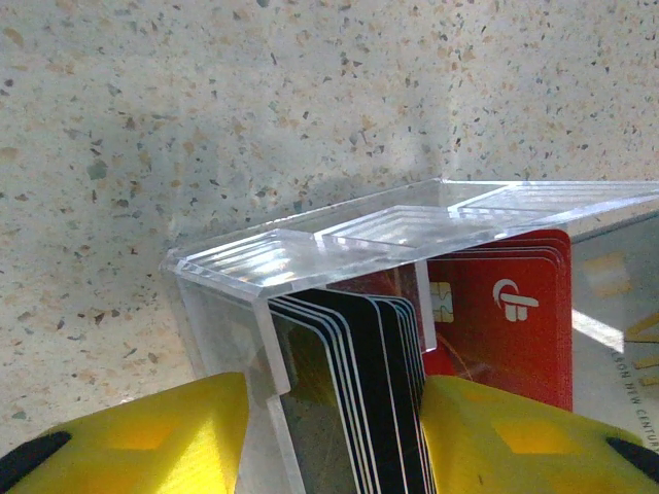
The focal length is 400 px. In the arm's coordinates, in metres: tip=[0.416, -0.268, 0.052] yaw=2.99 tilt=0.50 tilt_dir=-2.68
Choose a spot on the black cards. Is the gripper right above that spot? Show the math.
Black cards: at (360, 391)
Where the gripper would land: (334, 393)
Error right in the picture ≈ -0.002 m
Error up in the picture ≈ 0.010 m
Picture right, in the arm's axes = (cos(yaw), sin(yaw)) = (cos(2.99), sin(2.99)) = (-0.989, 0.151)
Picture up, in the arm's axes = (-sin(yaw), cos(yaw)) = (-0.151, -0.989)
Move = error right · picture right + error up · picture up = -0.002 · (-0.989, 0.151) + 0.010 · (-0.151, -0.989) = (0.000, -0.010) m
New position = tip + move = (0.416, -0.268) + (0.000, -0.010) = (0.416, -0.278) m
Distance to move = √(0.000² + (-0.010)²) = 0.010 m
Lined up (within 0.02 m)? 0.010 < 0.02, so yes
